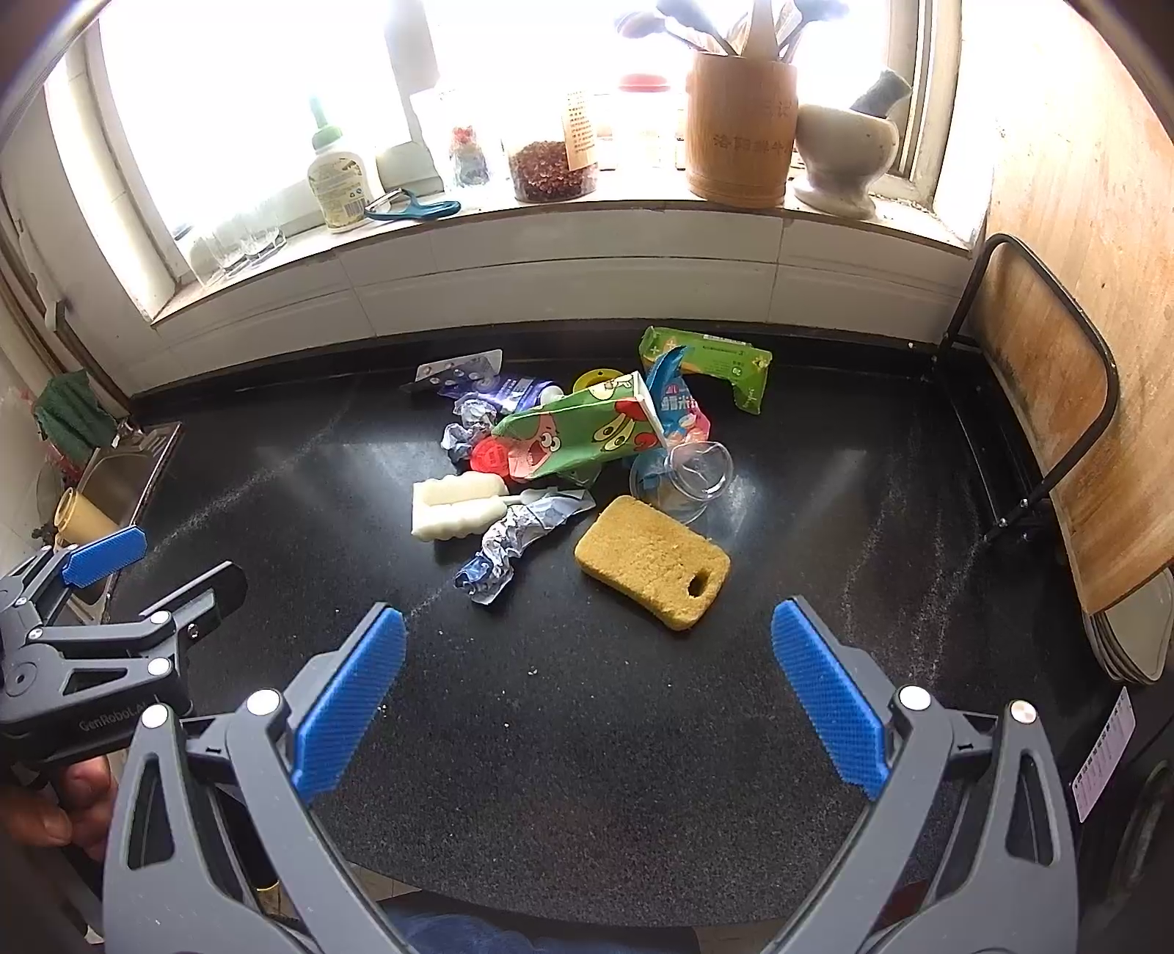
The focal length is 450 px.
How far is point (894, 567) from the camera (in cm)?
30.7
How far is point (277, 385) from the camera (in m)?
0.53
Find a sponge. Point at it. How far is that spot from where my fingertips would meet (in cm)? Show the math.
Where the fingertips would meet: pixel (594, 606), depth ≈ 12.9 cm
Sponge: pixel (637, 551), depth ≈ 31.2 cm
Forward = object depth - fingertip depth = 31.2 - 12.9 = 18.3 cm
Right of the fingertips ≈ 3.2 cm
Down from the fingertips ≈ 1.2 cm
Distance = √(forward² + right² + down²) = √(18.3² + 3.2² + 1.2²) = 18.6 cm
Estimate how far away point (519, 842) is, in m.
0.23
